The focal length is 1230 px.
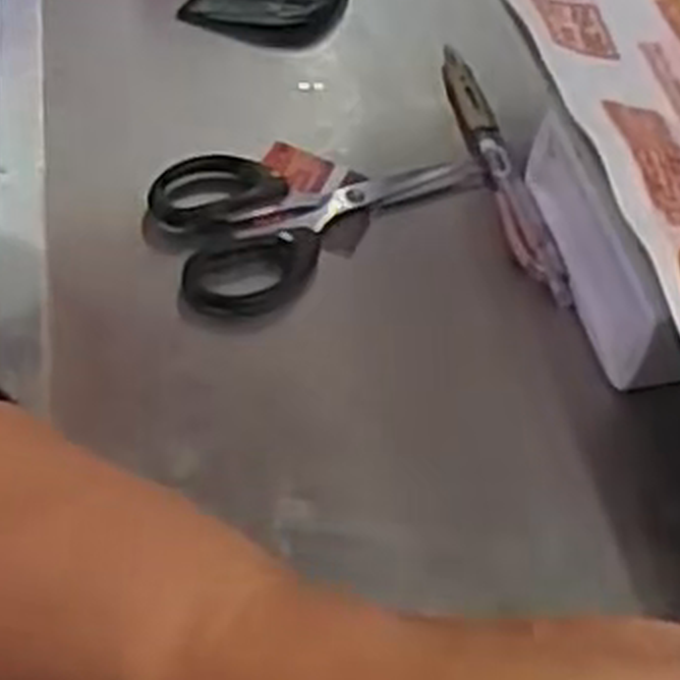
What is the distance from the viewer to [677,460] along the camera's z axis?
444 millimetres

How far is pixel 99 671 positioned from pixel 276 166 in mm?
272

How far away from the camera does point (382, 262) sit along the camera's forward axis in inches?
19.08

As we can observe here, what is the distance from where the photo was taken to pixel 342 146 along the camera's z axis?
1.664ft

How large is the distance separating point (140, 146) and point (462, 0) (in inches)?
7.08

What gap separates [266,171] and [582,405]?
0.497ft

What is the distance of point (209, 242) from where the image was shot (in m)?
0.47

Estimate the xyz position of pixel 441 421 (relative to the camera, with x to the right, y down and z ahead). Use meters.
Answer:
(0.039, 0.031, 0.475)

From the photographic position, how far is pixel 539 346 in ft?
1.54

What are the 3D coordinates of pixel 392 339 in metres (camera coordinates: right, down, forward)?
(0.020, -0.001, 0.481)

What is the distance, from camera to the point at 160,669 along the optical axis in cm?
24.4

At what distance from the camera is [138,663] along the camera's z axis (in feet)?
0.81

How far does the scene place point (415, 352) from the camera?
479 mm

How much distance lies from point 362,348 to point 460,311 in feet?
0.13

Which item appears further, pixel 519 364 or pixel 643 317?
pixel 519 364

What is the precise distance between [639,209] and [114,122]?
21.3 cm

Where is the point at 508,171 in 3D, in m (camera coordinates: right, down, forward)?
(0.068, -0.068, 0.492)

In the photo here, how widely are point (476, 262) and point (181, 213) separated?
116mm

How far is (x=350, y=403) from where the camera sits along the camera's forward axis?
19.00 inches
